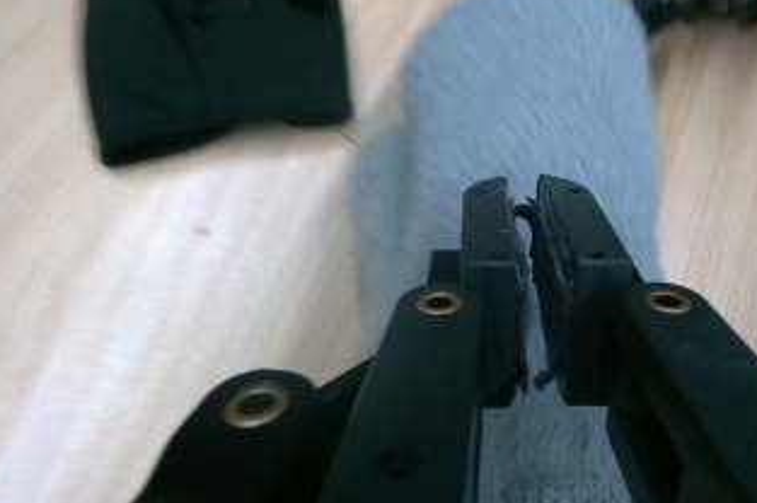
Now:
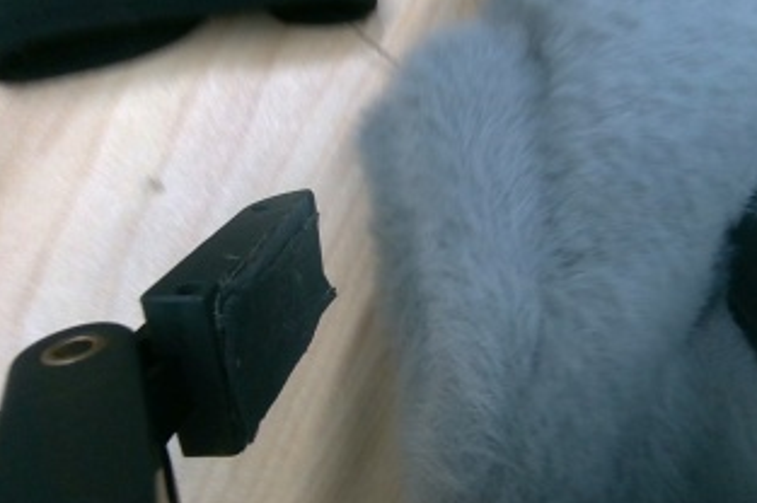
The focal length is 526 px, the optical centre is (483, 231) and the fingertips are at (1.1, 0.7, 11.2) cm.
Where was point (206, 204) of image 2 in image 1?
[237, 243]
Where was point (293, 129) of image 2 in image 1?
[297, 194]
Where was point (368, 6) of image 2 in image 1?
[344, 114]
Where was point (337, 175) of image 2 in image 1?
[324, 223]
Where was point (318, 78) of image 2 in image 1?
[313, 162]
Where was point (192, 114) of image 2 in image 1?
[230, 186]
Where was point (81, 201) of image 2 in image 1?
[155, 243]
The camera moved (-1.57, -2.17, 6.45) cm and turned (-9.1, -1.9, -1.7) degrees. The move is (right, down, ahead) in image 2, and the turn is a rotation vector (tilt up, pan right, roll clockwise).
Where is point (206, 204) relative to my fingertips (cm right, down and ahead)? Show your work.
Same point in image 1: (237, 243)
Lens distortion: small
With the camera's turn undone = (237, 243) rotated by (9.1, 1.9, 1.7) degrees = (257, 152)
Parallax in y = 152 − 204 = -52 px
Pixels from centre = 152 − 231 = -79 px
Depth = (focal length × move down − pixels from centre × move ahead) ÷ parallax = (526 × (-2.17) − (-79) × 6.45) ÷ (-52) = (-1141.42 − (-509.55)) ÷ (-52) = -631.87 ÷ (-52) = 12.2 cm
Right of the camera = (x − centre x) × depth ÷ focal length = (206 − 483) × 12.2 ÷ 526 = -6.4 cm
Down from the camera = (y − centre y) × depth ÷ focal length = (204 − 231) × 12.2 ÷ 526 = -0.6 cm
Offset = (right, down, depth) − fingertips = (-6.4, -0.6, 12.2) − (1.1, 0.7, 11.2) = (-7.5, -1.3, 1.0) cm
Would the fingertips close on that exact spot? no
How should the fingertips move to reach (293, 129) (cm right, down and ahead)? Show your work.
Same point in image 1: (297, 194)
Lens distortion: small
With the camera's turn undone = (297, 194) rotated by (9.1, 1.9, 1.7) degrees = (315, 104)
Parallax in y = 104 − 129 = -25 px
Pixels from centre = 104 − 231 = -127 px
Depth = (focal length × move down − pixels from centre × move ahead) ÷ parallax = (526 × (-2.17) − (-127) × 6.45) ÷ (-25) = (-1141.42 − (-819.15)) ÷ (-25) = -322.27 ÷ (-25) = 12.9 cm
Right of the camera = (x − centre x) × depth ÷ focal length = (293 − 483) × 12.9 ÷ 526 = -4.7 cm
Down from the camera = (y − centre y) × depth ÷ focal length = (129 − 231) × 12.9 ÷ 526 = -2.5 cm
Offset = (right, down, depth) − fingertips = (-4.7, -2.5, 12.9) − (1.1, 0.7, 11.2) = (-5.8, -3.2, 1.7) cm
Would the fingertips close on that exact spot? no
